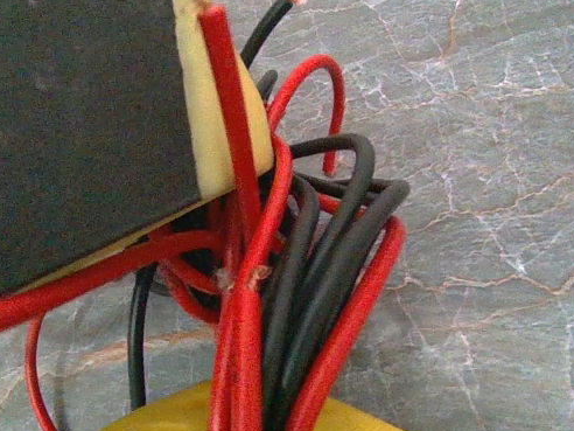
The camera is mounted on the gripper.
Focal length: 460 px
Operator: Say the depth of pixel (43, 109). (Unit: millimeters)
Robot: The z-distance from the camera to pixel (43, 109) is 49 mm.
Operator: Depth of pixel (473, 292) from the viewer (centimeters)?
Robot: Along the camera's viewing axis, pixel (473, 292) is 11.4 cm out.
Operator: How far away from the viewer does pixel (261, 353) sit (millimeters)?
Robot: Along the camera's viewing axis, pixel (261, 353) is 60 mm out.
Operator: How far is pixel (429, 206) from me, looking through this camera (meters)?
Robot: Pixel (429, 206) sits 0.128 m from the camera.
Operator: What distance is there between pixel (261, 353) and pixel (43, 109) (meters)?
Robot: A straight line from pixel (261, 353) to pixel (43, 109) would be 0.040 m long.
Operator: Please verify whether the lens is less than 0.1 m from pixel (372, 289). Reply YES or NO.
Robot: YES.
